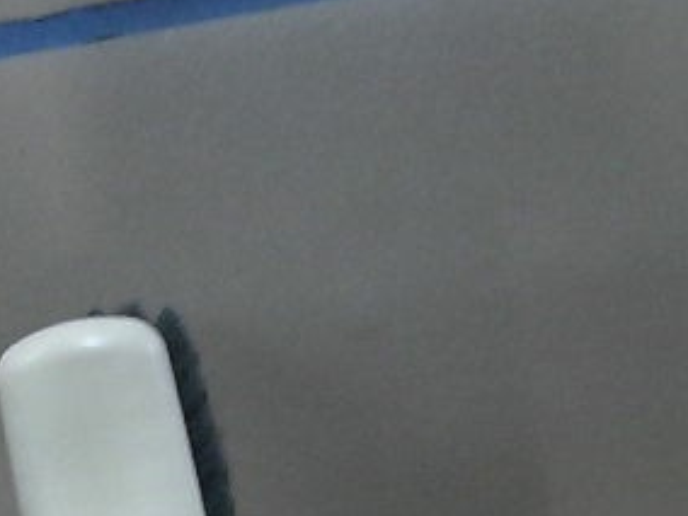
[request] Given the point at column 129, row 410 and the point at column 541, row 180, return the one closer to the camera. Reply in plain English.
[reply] The point at column 129, row 410 is the nearer one.
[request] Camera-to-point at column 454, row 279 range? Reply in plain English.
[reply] The point at column 454, row 279 sits about 29.0 centimetres away.
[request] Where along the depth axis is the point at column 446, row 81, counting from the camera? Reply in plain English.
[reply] Its depth is about 29.5 centimetres.
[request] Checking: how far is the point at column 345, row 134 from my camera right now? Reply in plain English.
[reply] Looks like 29.4 centimetres.
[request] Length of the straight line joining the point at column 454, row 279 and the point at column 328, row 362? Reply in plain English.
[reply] My estimate is 3.8 centimetres.
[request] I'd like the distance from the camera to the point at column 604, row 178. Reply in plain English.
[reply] 29.2 centimetres or so.
